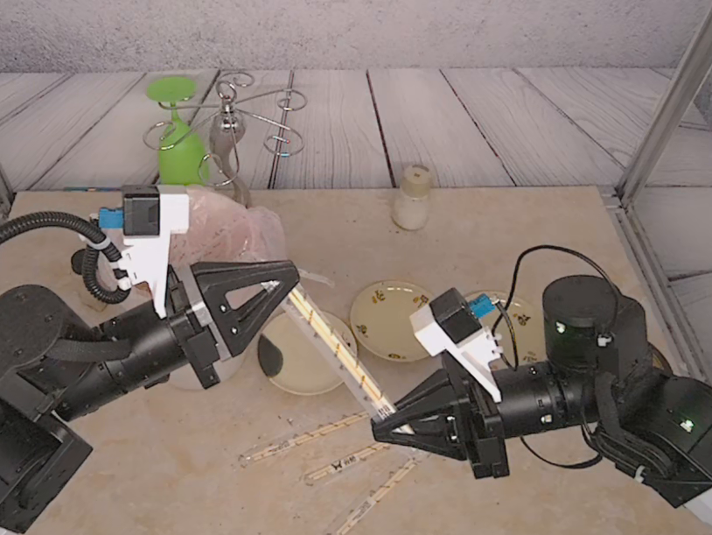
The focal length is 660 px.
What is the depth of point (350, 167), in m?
1.233
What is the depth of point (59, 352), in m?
0.415
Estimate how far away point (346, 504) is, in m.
0.868
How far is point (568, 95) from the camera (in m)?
1.122
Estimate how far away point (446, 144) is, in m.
1.200
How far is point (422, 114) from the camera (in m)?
1.152
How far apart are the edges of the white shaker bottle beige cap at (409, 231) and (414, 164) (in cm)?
13.1
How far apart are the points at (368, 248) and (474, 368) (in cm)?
64.4
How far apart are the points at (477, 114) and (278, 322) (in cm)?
50.7
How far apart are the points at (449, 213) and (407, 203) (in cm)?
10.9
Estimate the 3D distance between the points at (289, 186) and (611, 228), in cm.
59.0
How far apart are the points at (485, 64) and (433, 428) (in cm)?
69.7
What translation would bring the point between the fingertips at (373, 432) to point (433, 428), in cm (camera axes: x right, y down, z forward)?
5.4, 0.0, 1.0
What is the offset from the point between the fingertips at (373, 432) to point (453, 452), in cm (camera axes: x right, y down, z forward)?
6.4, 1.1, -1.9
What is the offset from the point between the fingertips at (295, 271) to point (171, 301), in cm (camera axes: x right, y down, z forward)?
-8.8, 2.0, -4.8
